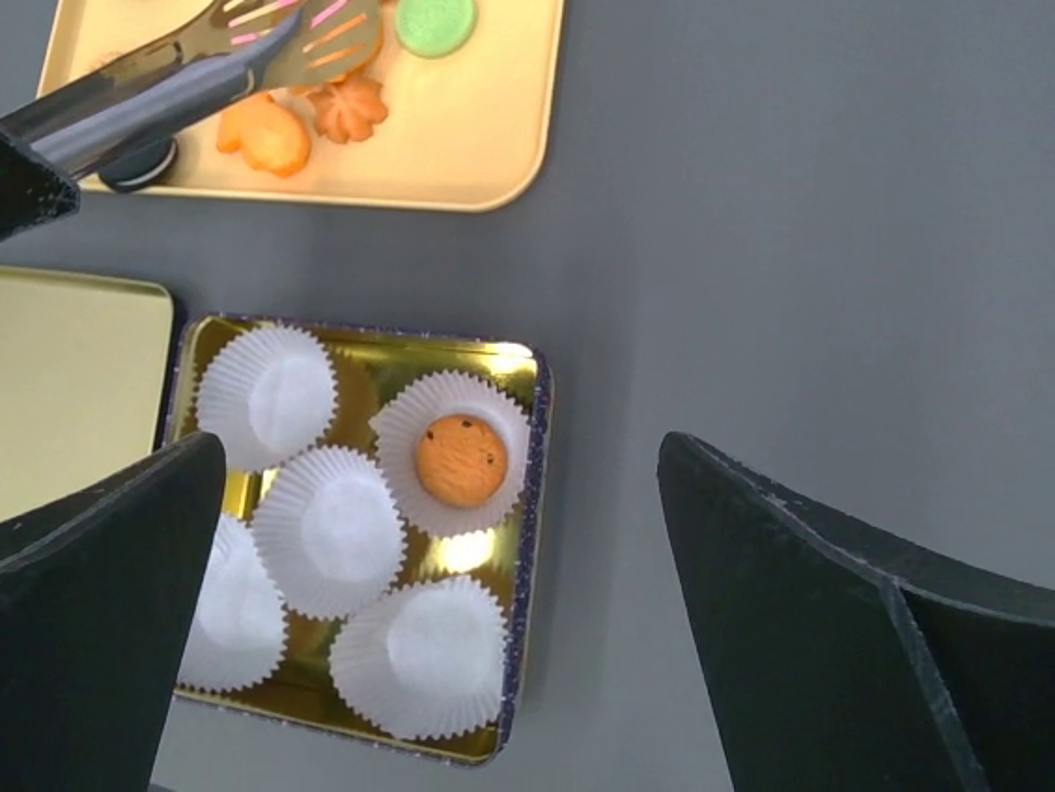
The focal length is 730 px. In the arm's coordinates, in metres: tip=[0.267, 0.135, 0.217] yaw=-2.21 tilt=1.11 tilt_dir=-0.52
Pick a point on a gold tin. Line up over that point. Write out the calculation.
Gold tin: at (523, 510)
Where the gripper would land: (531, 484)
Gap right in the picture ≈ -0.003 m
Gap up in the picture ≈ -0.011 m
Picture right, in the arm's axes = (cos(yaw), sin(yaw)) = (cos(-2.21), sin(-2.21)) = (-0.597, -0.803)
Picture up, in the arm's axes = (-sin(yaw), cos(yaw)) = (0.803, -0.597)
Move = gap right × picture right + gap up × picture up = -0.003 × (-0.597, -0.803) + (-0.011) × (0.803, -0.597) = (-0.007, 0.009) m
New position = tip + move = (0.267, 0.135) + (-0.007, 0.009) = (0.260, 0.144) m
Distance to move = √((-0.007)² + 0.009²) = 0.011 m
Lined up before moving (within 0.02 m)? 0.011 < 0.02, so yes
